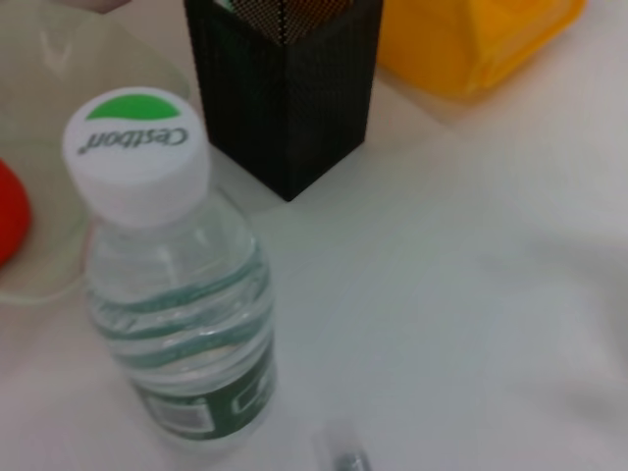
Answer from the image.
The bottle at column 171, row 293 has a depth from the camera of 7in.
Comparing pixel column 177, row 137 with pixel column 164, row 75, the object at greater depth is pixel column 164, row 75.
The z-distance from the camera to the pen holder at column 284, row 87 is 11in.
